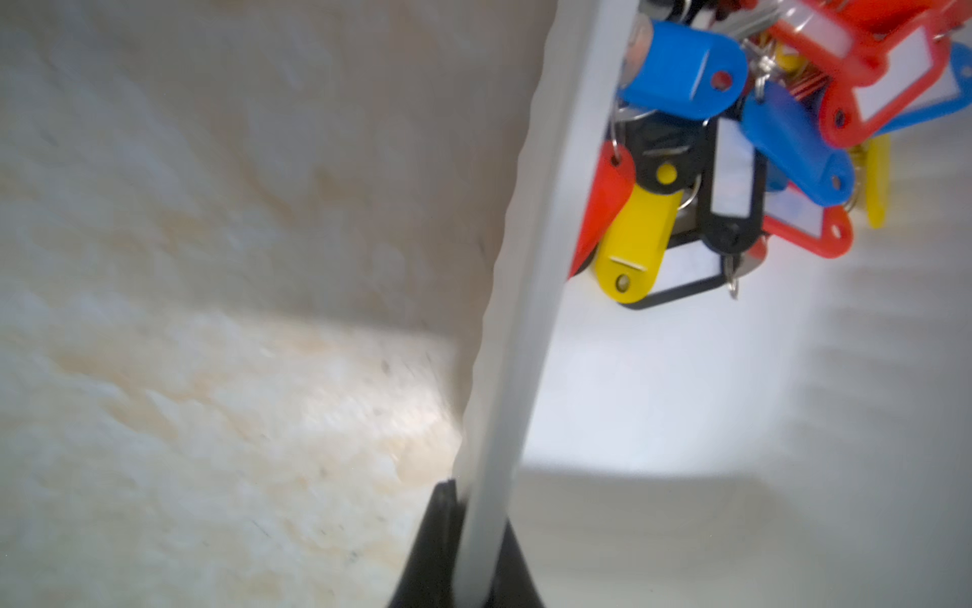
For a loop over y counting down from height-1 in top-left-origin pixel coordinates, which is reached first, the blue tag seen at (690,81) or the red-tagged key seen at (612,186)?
the red-tagged key
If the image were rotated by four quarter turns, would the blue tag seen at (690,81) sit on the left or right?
right
